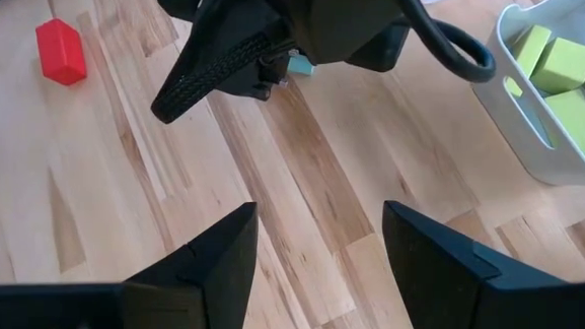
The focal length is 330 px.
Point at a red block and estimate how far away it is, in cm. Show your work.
Pixel: (58, 37)
Endpoints: (54, 18), (66, 84)
Size in pixels = sqrt((66 - 54)^2 + (84 - 18)^2) = 67 px
Actual size: about 7.0 cm
Depth = focal length * actual size / size in pixels = 330 * 7.0 / 67 = 34.5 cm
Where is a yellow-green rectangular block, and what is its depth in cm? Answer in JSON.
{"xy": [569, 107], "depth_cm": 26.1}
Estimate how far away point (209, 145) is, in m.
0.33
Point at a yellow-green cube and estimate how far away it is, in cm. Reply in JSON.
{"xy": [567, 60], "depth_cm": 25.4}
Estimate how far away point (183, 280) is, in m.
0.06
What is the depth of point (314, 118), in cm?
31.6
